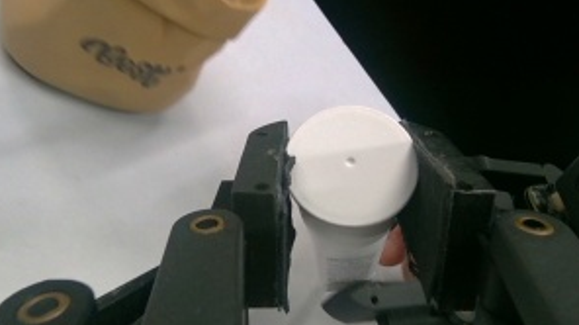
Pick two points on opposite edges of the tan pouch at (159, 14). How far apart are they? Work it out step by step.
Actual size ≈ 9.4 cm
Edges: (0, 14), (253, 14)
Size in the image = 253 - 0 = 253 px
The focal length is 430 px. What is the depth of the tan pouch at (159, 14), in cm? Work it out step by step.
Depth = focal length · actual size / size in the image = 430 · 9.4 / 253 = 16.0 cm
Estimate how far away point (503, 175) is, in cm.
20.2
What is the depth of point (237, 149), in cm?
24.3
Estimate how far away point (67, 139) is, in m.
0.17
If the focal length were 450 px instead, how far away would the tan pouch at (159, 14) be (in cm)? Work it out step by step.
Depth = focal length · actual size / size in the image = 450 · 9.4 / 253 = 16.7 cm
